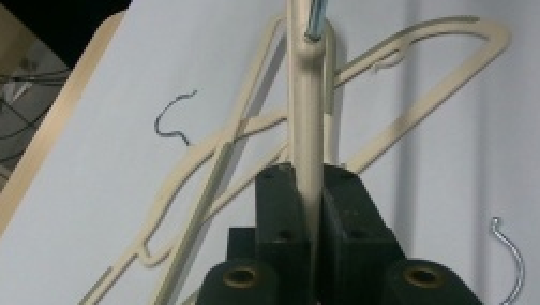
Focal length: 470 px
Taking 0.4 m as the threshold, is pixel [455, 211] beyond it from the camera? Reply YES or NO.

NO.

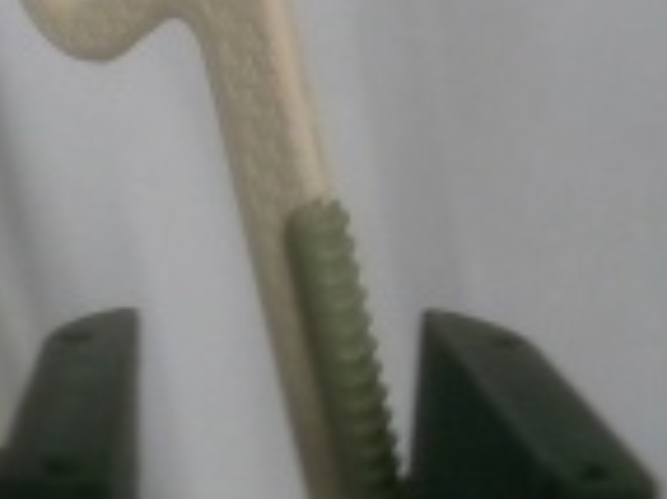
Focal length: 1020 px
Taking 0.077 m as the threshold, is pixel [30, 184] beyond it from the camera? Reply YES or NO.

YES.

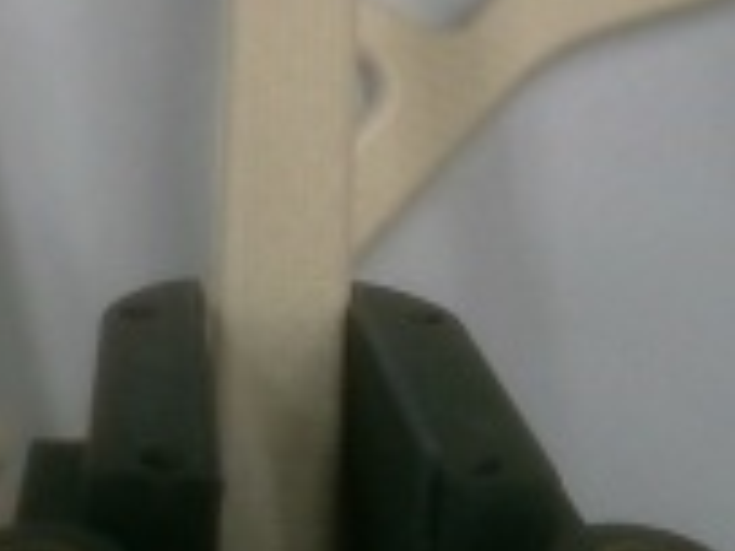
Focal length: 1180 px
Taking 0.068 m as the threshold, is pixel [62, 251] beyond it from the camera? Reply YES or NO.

YES.

